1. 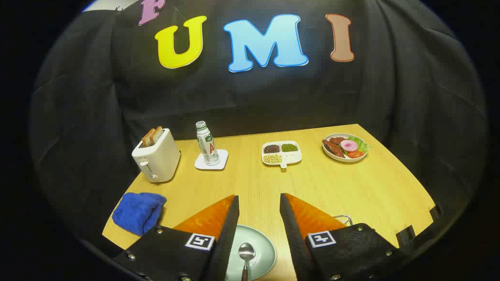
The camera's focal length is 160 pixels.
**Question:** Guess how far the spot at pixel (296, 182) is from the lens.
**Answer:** around 462 mm

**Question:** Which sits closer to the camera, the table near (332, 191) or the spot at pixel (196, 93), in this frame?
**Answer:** the table near (332, 191)

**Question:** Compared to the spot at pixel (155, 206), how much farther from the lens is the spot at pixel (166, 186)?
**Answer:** around 137 mm

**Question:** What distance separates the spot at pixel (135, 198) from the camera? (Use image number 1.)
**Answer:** around 351 mm

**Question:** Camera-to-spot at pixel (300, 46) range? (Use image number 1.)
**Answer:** around 531 mm

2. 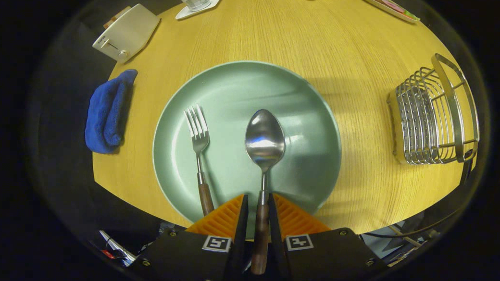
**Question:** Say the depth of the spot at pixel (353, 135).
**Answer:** around 141 mm

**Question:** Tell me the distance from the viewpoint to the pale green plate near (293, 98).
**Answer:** around 147 mm

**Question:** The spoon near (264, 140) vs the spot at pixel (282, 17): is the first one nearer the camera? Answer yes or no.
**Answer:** yes

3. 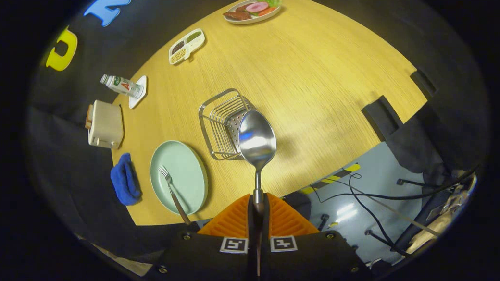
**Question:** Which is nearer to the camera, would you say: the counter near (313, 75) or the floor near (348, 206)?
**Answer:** the counter

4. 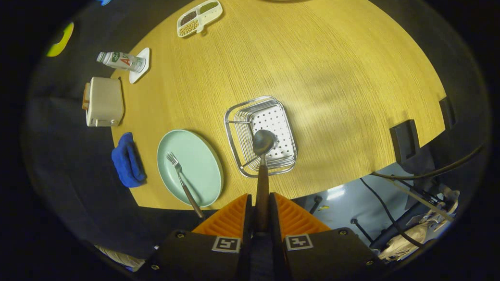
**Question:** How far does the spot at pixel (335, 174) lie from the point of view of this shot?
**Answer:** around 253 mm

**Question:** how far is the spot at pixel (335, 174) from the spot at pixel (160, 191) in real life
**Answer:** around 482 mm

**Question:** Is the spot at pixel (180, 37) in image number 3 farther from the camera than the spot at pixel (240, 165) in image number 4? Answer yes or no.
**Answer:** yes

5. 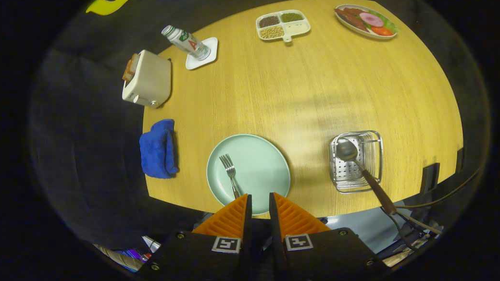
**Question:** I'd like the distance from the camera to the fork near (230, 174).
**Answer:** around 362 mm

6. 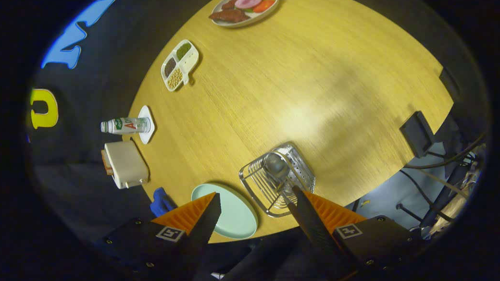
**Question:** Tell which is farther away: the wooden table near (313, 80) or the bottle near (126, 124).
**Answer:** the bottle

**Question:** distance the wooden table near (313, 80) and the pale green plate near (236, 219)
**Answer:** around 400 mm

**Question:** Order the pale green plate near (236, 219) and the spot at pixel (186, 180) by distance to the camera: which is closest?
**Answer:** the pale green plate near (236, 219)

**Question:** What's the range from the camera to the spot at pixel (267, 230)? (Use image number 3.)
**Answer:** around 85 mm

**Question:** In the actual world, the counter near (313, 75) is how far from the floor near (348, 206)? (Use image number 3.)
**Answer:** around 930 mm

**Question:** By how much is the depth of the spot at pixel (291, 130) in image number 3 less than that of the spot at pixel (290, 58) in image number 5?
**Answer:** 55 mm

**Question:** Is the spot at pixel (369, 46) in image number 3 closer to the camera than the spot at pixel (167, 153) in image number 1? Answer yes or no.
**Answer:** yes

